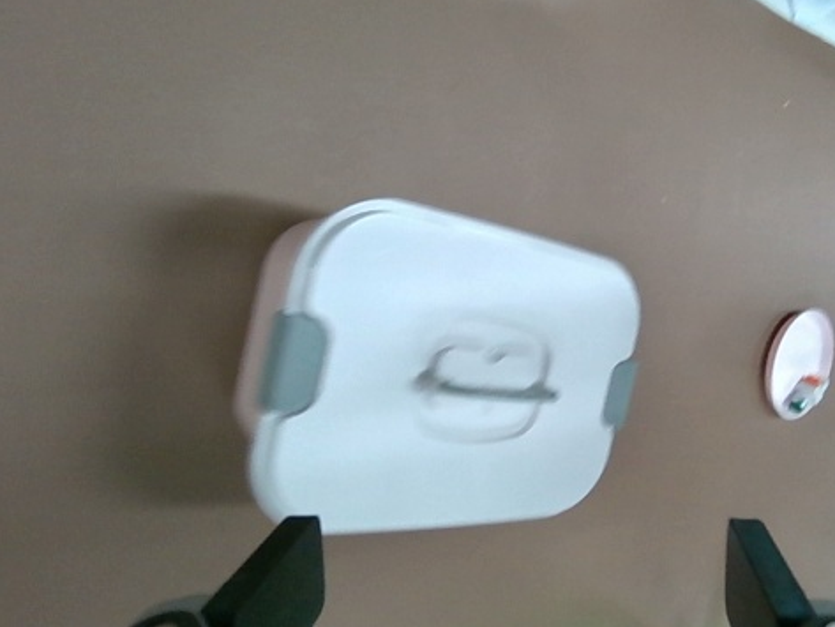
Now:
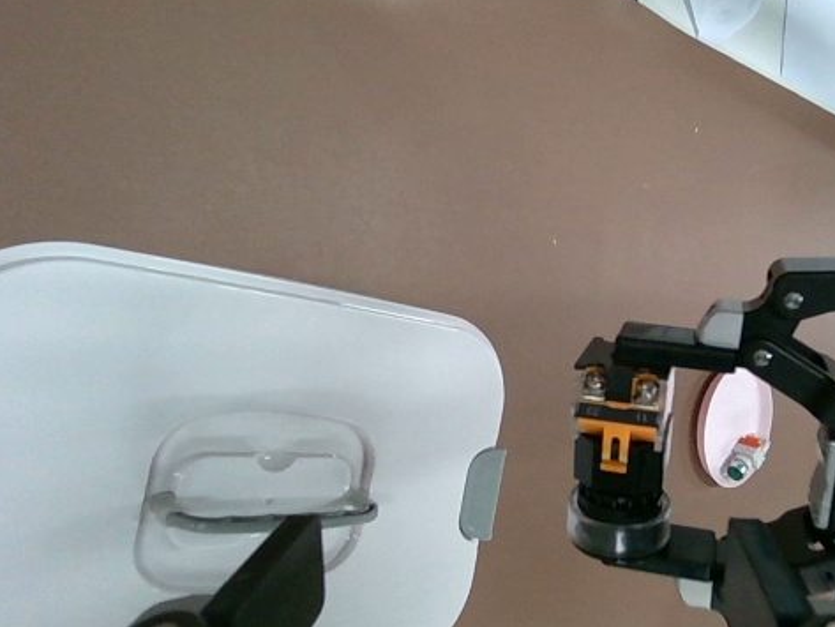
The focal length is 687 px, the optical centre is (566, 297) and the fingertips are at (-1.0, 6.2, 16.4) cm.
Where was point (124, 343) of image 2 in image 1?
[415, 269]
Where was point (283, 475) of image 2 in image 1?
[496, 367]
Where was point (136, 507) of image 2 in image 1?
[416, 378]
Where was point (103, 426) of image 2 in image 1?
[402, 323]
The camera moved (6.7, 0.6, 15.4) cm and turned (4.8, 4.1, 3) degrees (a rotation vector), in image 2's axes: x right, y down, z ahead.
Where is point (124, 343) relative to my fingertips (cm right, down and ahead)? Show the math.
Match in image 1: (415, 269)
Lens distortion: small
With the camera's turn undone = (415, 269) rotated by (-4.8, -4.1, -3) degrees = (363, 336)
Parallax in x = 363 - 124 = 239 px
Pixels from centre = 363 - 566 = -203 px
Depth = (focal length × move right - pixels from centre × move ahead) / parallax = (687 × 6.7 - (-203) × 15.4) / 239 = (4602.9 - (-3126.2)) / 239 = 7729.1 / 239 = 32.3 cm
Right of the camera ≈ -21.1 cm
Down from the camera ≈ 2.2 cm
From the fingertips = (right, down, depth) - fingertips = (-21.1, 2.2, 32.3) - (-1.0, 6.2, 16.4) = (-20.1, -4.0, 15.9) cm
Between the fingers? no
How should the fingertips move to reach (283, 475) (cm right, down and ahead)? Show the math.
Match in image 1: (496, 367)
Lens distortion: small
With the camera's turn undone = (496, 367) rotated by (-4.8, -4.1, -3) degrees = (450, 432)
Parallax in x = 450 - 283 = 167 px
Pixels from centre = 450 - 566 = -116 px
Depth = (focal length × move right - pixels from centre × move ahead) / parallax = (687 × 6.7 - (-116) × 15.4) / 167 = (4602.9 - (-1786.4)) / 167 = 6389.3 / 167 = 38.3 cm
Right of the camera ≈ -16.0 cm
Down from the camera ≈ 10.0 cm
From the fingertips = (right, down, depth) - fingertips = (-16.0, 10.0, 38.3) - (-1.0, 6.2, 16.4) = (-15.0, 3.8, 21.9) cm
Between the fingers? no
